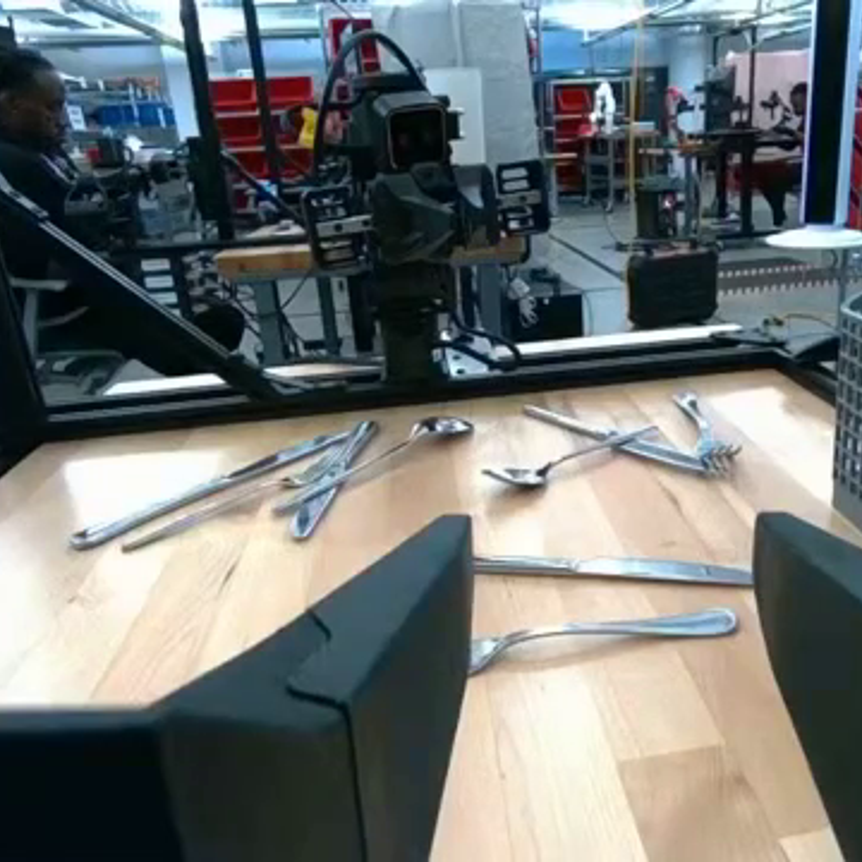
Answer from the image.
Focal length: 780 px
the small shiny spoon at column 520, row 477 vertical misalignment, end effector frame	Down: 171 mm.
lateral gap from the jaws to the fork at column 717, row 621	Right: 76 mm.
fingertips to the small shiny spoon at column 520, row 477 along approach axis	413 mm.
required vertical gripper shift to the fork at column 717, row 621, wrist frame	Down: 170 mm.
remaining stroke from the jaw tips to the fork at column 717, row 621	235 mm.
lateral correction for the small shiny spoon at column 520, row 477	Left: 27 mm.
